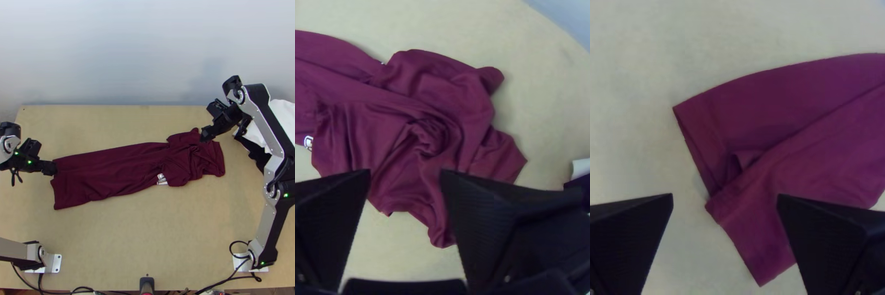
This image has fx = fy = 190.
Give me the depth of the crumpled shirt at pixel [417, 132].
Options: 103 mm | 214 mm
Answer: 214 mm
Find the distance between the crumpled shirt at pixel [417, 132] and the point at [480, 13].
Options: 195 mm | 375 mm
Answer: 195 mm
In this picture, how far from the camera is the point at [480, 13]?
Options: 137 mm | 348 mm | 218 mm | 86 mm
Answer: 218 mm
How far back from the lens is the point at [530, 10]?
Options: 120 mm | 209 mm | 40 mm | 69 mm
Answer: 209 mm
